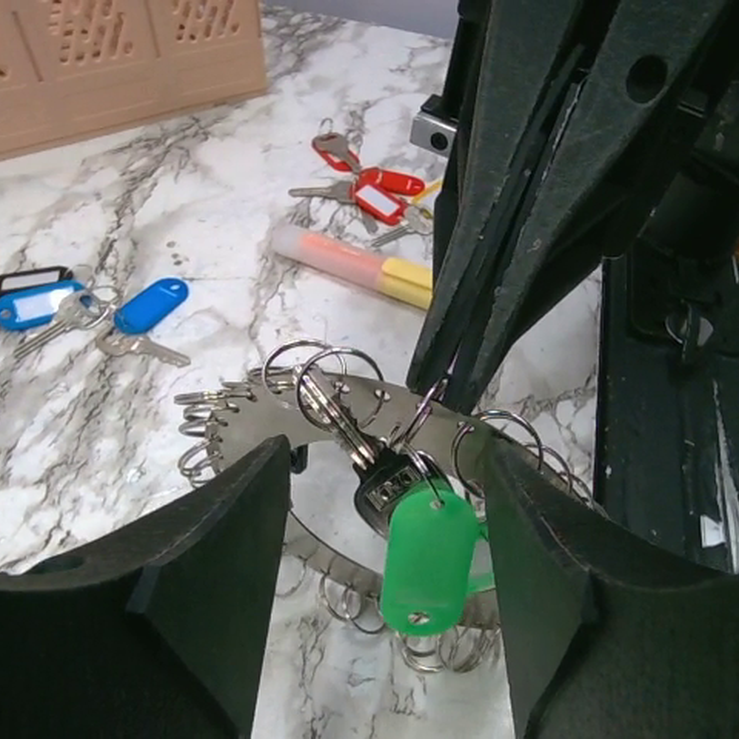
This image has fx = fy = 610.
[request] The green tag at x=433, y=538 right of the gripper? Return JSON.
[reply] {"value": true}
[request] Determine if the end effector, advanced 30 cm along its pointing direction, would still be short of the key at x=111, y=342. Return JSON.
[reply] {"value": false}
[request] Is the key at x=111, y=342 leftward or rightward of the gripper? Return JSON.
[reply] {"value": "left"}
